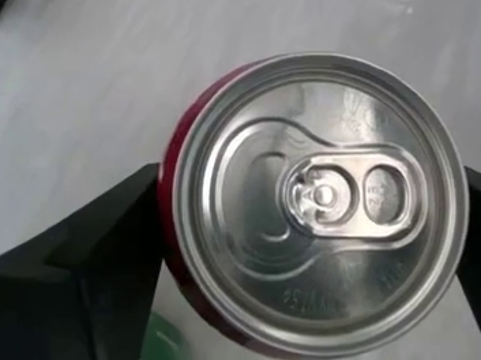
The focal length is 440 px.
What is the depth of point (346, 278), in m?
0.084
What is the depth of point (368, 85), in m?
0.091
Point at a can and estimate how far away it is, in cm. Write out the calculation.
Pixel: (312, 192)
Opposite edges: (163, 225), (464, 186)
Size in pixels = sqrt((464 - 163)^2 + (225 - 186)^2) = 304 px
Actual size: about 5.9 cm
Distance from the camera = focal length * actual size / size in pixels = 440 * 5.9 / 304 = 8.5 cm
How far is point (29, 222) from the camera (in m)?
0.199
